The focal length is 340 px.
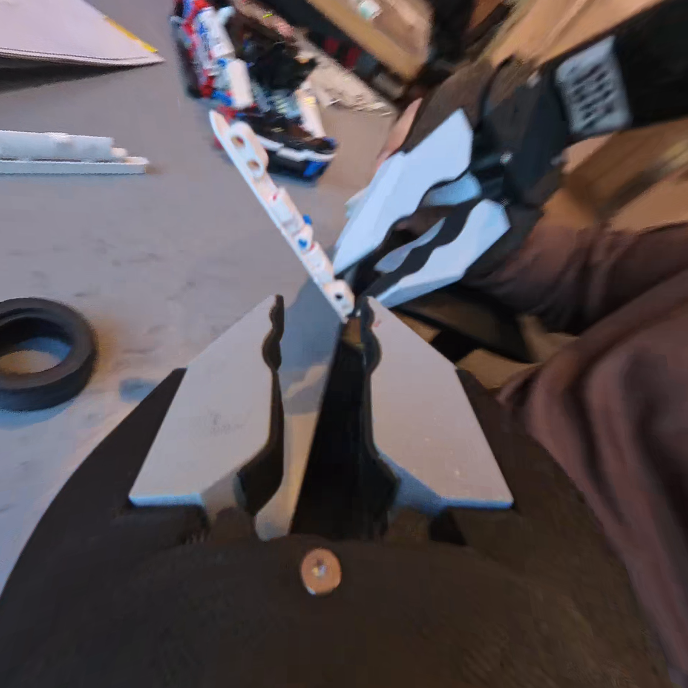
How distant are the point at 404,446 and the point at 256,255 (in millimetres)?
214

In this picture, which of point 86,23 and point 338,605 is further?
point 86,23

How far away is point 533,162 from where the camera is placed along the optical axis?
187mm

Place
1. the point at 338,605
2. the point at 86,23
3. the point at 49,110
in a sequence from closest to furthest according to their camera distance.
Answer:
the point at 338,605 → the point at 49,110 → the point at 86,23

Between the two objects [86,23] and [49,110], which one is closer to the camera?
[49,110]

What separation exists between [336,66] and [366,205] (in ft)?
2.111

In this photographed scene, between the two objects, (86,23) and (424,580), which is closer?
(424,580)

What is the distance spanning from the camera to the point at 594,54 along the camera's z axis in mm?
159

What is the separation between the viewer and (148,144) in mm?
250

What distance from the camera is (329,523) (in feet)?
0.620

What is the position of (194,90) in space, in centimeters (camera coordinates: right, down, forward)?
(-14.5, -24.4, 31.1)

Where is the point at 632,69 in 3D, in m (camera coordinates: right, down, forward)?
(0.121, -0.117, 0.149)

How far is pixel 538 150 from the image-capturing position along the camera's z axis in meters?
0.187

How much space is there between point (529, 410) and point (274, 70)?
1.255 feet

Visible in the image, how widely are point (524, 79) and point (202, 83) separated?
290 millimetres

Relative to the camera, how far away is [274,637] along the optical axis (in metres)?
0.045

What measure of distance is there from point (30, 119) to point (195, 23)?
0.225m

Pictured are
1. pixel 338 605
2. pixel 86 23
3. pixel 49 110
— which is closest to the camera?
pixel 338 605

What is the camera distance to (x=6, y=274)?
6.03 inches

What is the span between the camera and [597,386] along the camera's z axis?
264 millimetres

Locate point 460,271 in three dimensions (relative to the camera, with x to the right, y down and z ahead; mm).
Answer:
(59, -38, 179)

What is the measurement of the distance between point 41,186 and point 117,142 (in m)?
0.075

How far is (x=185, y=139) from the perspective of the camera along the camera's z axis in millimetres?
278
